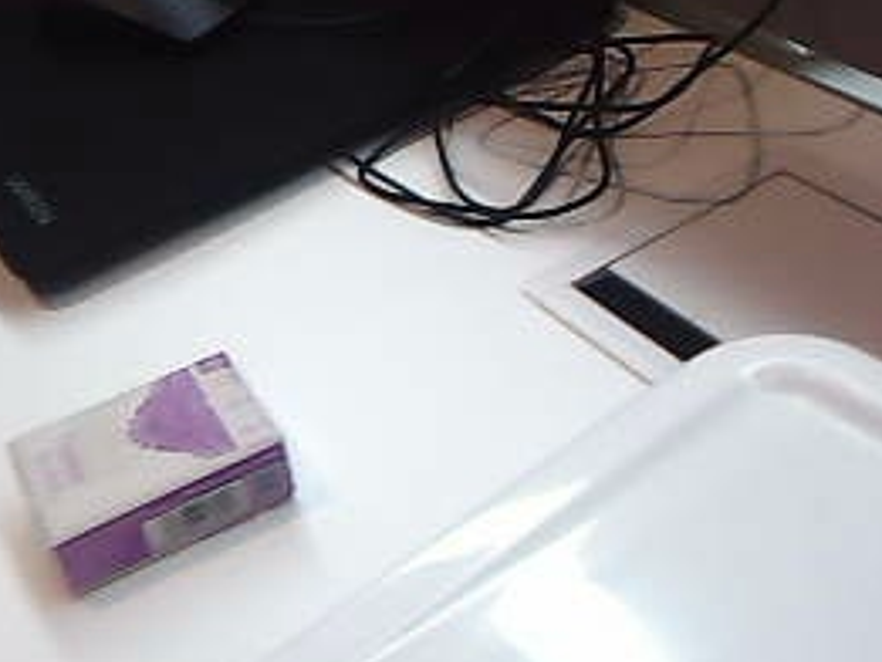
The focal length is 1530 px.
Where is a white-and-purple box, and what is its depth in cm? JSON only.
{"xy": [177, 461], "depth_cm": 45.4}
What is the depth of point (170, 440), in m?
0.461
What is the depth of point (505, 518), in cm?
21.9
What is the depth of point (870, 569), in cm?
19.8
